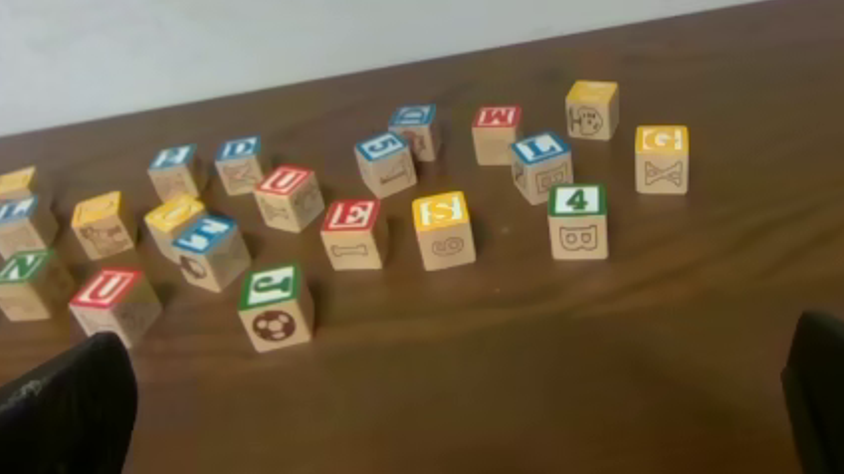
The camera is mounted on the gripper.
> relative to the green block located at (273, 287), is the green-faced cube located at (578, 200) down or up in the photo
Up.
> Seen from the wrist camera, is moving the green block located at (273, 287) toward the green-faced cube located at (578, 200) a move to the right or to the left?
Right.
